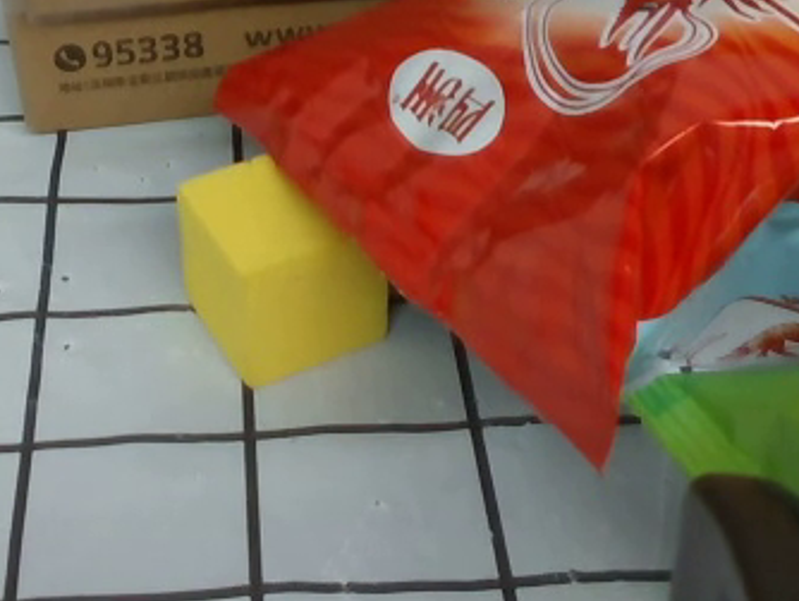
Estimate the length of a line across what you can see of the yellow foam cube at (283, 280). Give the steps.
Real size ≈ 4.6 cm
Endpoints: (239, 164), (316, 365)
Apparent size = sqrt((316 - 239)^2 + (365 - 164)^2) = 215 px
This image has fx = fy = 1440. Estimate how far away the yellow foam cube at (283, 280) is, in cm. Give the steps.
Depth = focal length * real size / apparent size = 1440 * 4.6 / 215 = 30.8 cm
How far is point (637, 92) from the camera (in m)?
0.240
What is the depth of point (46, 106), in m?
0.380
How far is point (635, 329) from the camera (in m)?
0.220
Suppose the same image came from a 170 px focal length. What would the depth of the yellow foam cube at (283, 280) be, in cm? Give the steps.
Depth = focal length * real size / apparent size = 170 * 4.6 / 215 = 3.6 cm
